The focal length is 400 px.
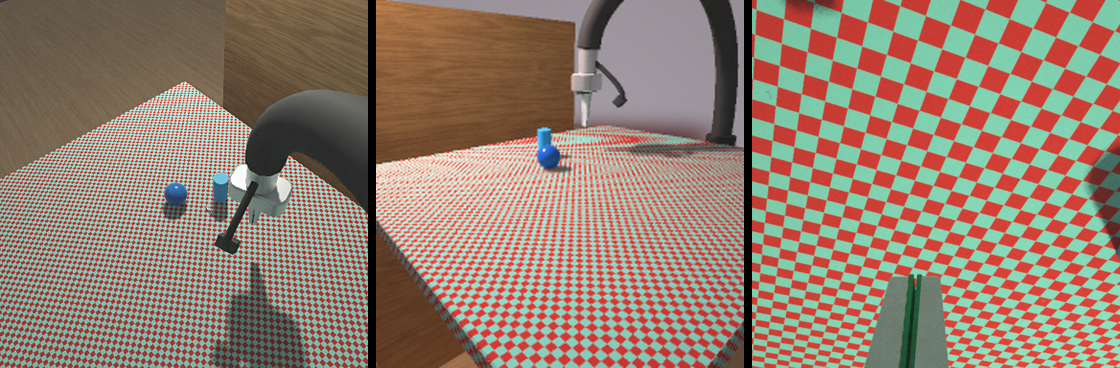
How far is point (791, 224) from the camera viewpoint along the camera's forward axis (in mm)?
200

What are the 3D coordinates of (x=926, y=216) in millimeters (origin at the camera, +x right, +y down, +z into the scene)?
(-5, 15, 193)

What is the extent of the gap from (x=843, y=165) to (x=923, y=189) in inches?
1.43

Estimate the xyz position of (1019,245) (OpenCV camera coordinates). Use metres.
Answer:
(0.043, 0.031, 0.205)

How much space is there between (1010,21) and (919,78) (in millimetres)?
37

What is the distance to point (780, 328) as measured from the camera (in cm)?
26.7

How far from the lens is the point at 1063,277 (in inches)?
8.74

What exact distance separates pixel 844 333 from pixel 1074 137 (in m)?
0.20

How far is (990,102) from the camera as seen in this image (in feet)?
0.50

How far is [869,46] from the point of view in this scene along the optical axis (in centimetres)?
13.9

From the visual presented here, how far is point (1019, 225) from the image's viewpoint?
195mm

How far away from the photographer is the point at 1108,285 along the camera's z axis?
0.740 ft

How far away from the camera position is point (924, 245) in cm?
20.7

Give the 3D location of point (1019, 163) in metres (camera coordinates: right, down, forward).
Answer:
(0.036, -0.009, 0.170)

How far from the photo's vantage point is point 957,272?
0.727ft

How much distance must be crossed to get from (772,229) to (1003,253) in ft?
0.39

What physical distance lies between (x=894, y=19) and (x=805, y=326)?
0.21 metres
